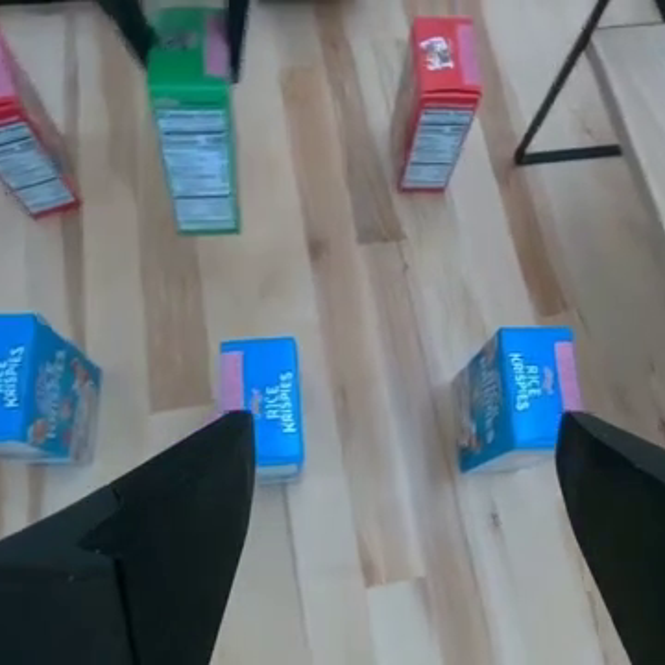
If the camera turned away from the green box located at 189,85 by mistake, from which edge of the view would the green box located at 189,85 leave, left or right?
left
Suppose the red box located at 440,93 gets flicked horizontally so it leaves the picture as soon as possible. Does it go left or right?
right
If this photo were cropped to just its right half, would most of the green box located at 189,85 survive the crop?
no
